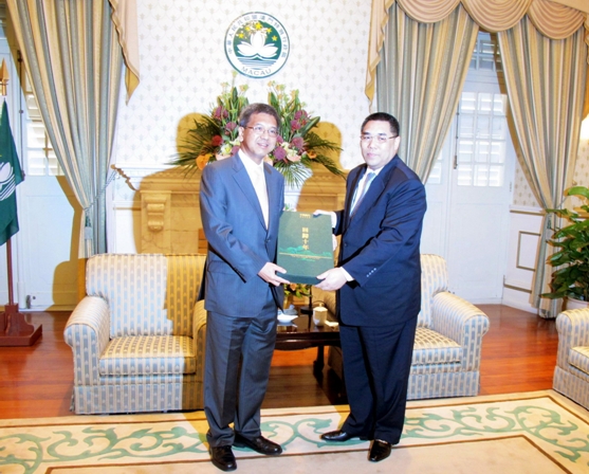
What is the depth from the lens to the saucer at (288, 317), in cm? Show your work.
Edges: (277, 315), (297, 317)
Actual span across the view ≈ 12.7 cm
Span in pixels = √((297 − 277)² + (317 − 315)²) = 20 px
Focal length ≈ 570 px
Distance from the camera = focal length × actual span ÷ span in pixels = 570 × 12.7 ÷ 20 = 361.9 cm
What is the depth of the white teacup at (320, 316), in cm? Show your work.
Edges: (320, 305), (320, 325)
Actual span across the view ≈ 11.9 cm
Span in pixels = 325 − 305 = 20 px
Distance from the camera = focal length × actual span ÷ span in pixels = 570 × 11.9 ÷ 20 = 339.1 cm
